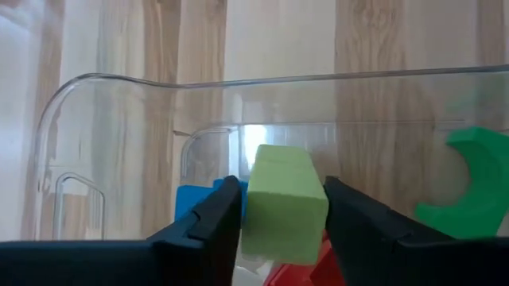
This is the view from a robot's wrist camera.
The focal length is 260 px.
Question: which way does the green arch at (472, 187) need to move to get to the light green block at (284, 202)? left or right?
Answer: left

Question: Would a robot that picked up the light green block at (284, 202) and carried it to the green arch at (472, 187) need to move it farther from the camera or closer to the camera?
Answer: farther

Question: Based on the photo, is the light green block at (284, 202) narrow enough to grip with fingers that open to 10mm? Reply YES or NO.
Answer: NO

